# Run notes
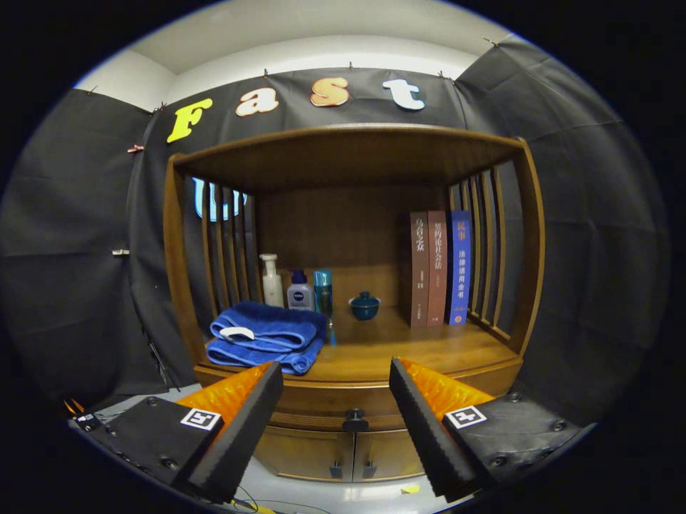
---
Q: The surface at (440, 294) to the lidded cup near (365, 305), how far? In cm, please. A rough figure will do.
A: 17
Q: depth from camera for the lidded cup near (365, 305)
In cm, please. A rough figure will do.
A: 51
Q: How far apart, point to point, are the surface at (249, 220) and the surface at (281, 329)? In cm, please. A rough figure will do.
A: 40
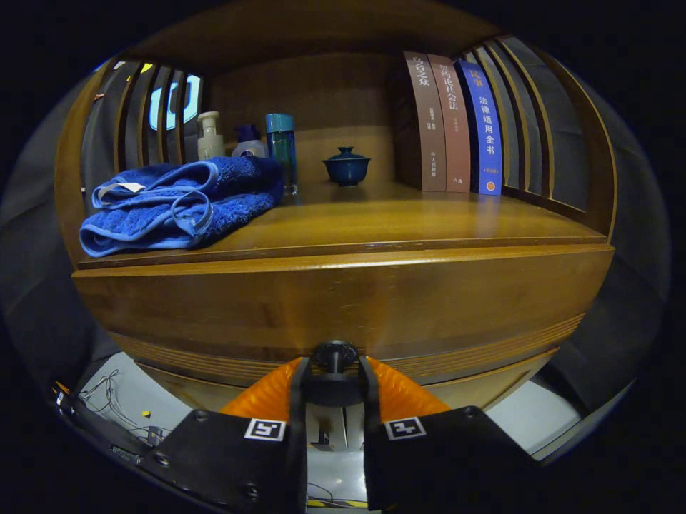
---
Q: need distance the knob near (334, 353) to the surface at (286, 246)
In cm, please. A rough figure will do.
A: 8
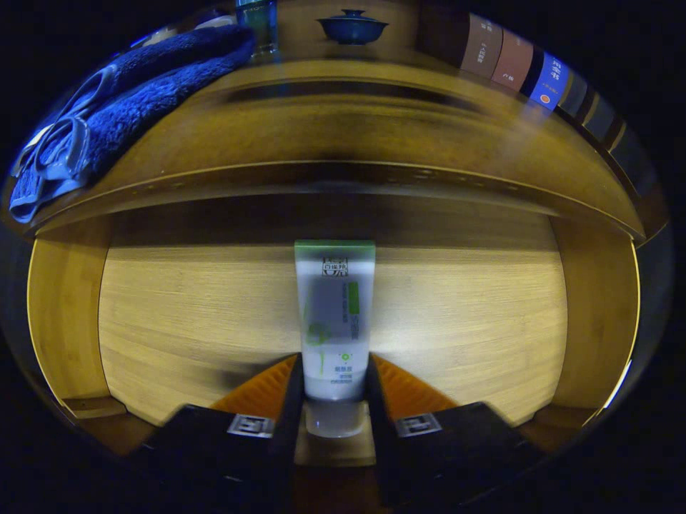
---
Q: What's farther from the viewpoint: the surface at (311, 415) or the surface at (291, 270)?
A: surface at (291, 270)
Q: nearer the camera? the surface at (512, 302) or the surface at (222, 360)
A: surface at (222, 360)
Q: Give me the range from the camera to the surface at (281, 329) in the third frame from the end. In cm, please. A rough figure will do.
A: 35
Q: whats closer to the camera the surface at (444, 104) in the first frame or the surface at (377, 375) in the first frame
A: surface at (377, 375) in the first frame
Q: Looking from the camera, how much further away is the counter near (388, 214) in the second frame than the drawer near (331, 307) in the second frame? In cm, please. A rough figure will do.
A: 5
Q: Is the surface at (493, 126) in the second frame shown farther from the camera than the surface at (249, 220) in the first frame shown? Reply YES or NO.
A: NO
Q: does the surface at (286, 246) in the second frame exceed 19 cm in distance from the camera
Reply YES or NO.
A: NO
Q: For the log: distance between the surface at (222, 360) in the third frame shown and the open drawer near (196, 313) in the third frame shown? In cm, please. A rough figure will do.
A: 5
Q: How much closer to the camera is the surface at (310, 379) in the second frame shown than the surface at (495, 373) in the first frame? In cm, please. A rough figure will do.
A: 15
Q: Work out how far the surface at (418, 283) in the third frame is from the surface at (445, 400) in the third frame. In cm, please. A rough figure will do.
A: 10
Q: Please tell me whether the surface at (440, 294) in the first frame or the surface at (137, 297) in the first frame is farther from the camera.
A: surface at (137, 297) in the first frame
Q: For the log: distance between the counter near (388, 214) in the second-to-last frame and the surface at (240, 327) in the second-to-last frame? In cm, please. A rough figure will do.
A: 13
